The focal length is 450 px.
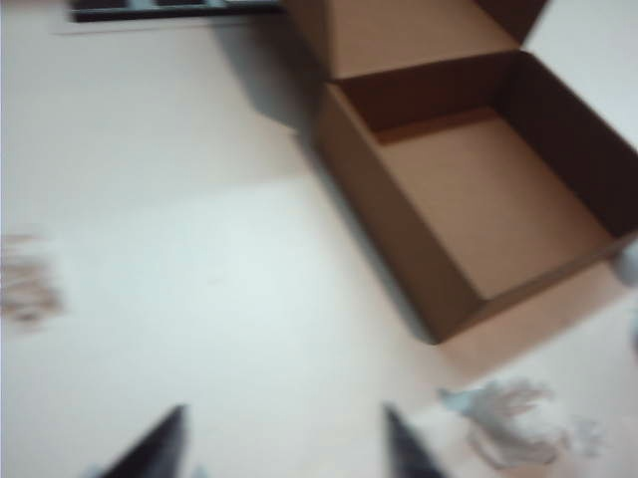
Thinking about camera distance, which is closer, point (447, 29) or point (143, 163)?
point (143, 163)

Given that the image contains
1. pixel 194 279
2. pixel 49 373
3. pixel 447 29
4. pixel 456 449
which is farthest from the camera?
pixel 447 29

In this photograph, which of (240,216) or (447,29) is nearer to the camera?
(240,216)

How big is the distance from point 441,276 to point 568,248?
0.15 m

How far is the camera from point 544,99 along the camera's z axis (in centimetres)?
39.4

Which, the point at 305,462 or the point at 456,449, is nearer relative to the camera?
the point at 305,462

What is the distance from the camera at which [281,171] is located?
34.1cm

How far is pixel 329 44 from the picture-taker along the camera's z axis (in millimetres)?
304

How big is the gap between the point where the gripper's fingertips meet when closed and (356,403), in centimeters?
17.2

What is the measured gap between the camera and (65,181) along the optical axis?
29.7 cm

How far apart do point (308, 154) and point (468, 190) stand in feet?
0.44

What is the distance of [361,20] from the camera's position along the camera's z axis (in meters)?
0.37

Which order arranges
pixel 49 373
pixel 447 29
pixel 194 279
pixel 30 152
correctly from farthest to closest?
pixel 447 29 > pixel 30 152 > pixel 194 279 > pixel 49 373

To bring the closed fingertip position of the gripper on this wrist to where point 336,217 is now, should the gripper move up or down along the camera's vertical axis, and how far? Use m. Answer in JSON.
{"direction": "up", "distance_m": 0.054}

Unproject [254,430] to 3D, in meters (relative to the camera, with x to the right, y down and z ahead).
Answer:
(-0.038, 0.100, 0.237)

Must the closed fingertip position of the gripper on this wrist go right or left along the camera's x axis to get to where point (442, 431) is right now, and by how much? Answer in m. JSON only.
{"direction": "right", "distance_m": 0.074}

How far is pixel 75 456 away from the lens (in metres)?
0.21

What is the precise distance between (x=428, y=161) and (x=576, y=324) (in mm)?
165

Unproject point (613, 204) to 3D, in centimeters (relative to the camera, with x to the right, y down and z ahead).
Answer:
(23.0, -2.9, 36.6)

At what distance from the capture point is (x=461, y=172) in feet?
1.24

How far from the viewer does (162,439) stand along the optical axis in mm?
83

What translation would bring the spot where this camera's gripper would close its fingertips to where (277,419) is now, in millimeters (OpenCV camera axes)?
(-17, 58, 148)

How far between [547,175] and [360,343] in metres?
0.24

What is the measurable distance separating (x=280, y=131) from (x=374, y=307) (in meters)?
0.16

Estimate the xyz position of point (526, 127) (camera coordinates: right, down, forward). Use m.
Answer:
(0.182, -0.103, 0.415)

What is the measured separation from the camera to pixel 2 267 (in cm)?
25.6

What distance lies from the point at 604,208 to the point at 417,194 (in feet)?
0.52
